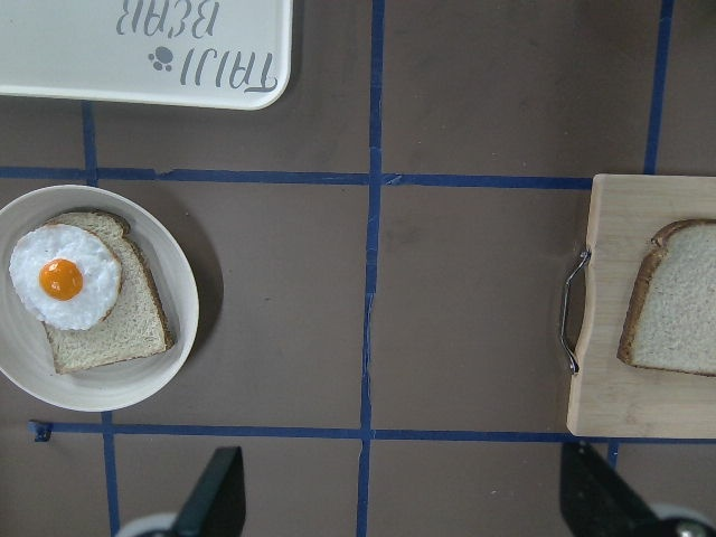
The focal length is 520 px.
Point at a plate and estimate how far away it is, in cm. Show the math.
Pixel: (120, 385)
Endpoints: (99, 188), (99, 411)
Size in pixels = 411 - 188 = 223 px
True size ≈ 19.6 cm
Depth = focal length · true size / size in pixels = 520 · 19.6 / 223 = 45.7 cm
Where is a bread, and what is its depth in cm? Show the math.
Pixel: (669, 323)
Endpoints: (666, 226), (666, 369)
Size in pixels = 369 - 226 = 143 px
True size ≈ 12.6 cm
Depth = focal length · true size / size in pixels = 520 · 12.6 / 143 = 45.8 cm
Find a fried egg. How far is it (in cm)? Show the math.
Pixel: (65, 274)
Endpoints: (12, 252), (116, 299)
Size in pixels = √((116 - 12)² + (299 - 252)²) = 114 px
True size ≈ 9.5 cm
Depth = focal length · true size / size in pixels = 520 · 9.5 / 114 = 43.3 cm
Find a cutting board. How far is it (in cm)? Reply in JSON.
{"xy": [618, 399], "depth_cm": 47.2}
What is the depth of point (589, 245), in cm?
45.2
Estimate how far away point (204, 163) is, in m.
0.447
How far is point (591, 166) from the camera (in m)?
0.448
